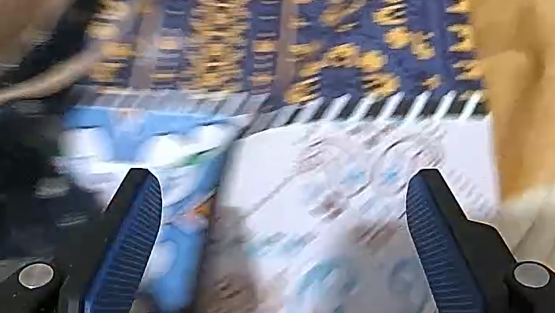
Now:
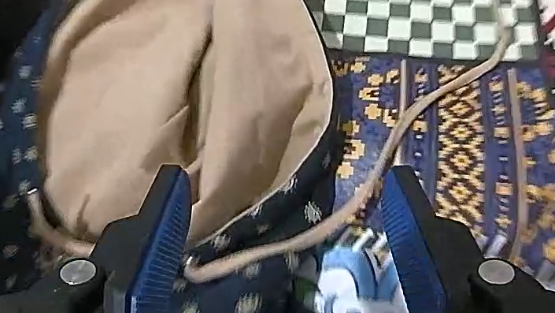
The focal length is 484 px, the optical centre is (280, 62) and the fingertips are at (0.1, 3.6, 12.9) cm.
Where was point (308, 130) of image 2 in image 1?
out of view
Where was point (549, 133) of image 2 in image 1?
out of view
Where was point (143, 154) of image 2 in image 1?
out of view
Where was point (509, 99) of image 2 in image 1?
out of view
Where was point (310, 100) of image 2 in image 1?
out of view
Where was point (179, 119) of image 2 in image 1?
out of view
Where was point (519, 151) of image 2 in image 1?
[287, 12]
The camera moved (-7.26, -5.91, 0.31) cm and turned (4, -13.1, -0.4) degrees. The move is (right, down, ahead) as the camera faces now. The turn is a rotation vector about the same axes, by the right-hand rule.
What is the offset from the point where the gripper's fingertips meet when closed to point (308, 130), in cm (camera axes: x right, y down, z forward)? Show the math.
Match in image 1: out of view, so can't triangulate
Depth ≈ 25.8 cm
Right of the camera = (x - centre x) * depth / focal length = (308 - 280) * 25.8 / 484 = 1.5 cm
Down from the camera = (y - centre y) * depth / focal length = (130 - 62) * 25.8 / 484 = 3.6 cm
From the fingertips = (right, down, depth) - fingertips = (1.5, 3.6, 25.8) - (0.1, 3.6, 12.9) = (1.4, 0.0, 12.9) cm
Between the fingers? no
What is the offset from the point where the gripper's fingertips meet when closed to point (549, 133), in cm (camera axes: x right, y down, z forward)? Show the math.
Match in image 1: out of view, so can't triangulate
Depth ≈ 24.6 cm
Right of the camera ≈ 15.4 cm
Down from the camera ≈ 4.1 cm
From the fingertips = (right, down, depth) - fingertips = (15.4, 4.1, 24.6) - (0.1, 3.6, 12.9) = (15.3, 0.5, 11.7) cm
Between the fingers? no
